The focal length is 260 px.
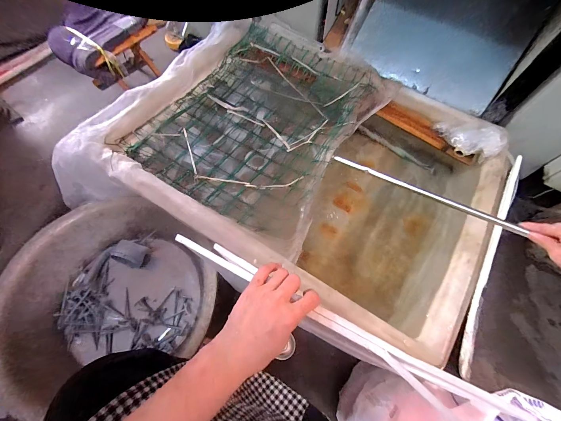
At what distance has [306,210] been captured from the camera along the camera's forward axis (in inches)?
28.30

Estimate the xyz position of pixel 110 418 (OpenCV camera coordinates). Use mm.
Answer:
(-196, 240, 295)

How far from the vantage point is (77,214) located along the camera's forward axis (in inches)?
35.30

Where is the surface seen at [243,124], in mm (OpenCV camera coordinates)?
(-129, -297, 880)

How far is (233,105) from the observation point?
906 millimetres

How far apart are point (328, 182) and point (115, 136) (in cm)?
67.7

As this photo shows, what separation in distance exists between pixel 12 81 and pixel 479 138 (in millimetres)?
1832

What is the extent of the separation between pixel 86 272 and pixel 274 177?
2.207 ft

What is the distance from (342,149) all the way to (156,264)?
75.5 centimetres

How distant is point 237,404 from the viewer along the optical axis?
0.40 metres

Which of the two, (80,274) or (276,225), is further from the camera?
(80,274)

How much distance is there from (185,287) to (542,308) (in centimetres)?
117.2

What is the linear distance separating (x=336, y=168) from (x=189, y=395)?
2.542 ft

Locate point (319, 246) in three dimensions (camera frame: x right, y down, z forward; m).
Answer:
(0.128, 0.119, 0.840)

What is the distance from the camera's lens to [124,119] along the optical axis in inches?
30.74

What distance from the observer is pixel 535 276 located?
0.86 meters

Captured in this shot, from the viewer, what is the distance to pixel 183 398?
23.9cm

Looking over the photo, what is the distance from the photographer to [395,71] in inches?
35.79

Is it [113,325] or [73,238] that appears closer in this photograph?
[113,325]

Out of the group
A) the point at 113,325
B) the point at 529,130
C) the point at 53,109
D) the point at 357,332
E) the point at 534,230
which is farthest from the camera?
the point at 53,109

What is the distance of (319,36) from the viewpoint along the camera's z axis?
983 mm

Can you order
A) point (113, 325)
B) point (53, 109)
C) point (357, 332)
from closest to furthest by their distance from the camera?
point (357, 332)
point (113, 325)
point (53, 109)

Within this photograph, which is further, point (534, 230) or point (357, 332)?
point (534, 230)
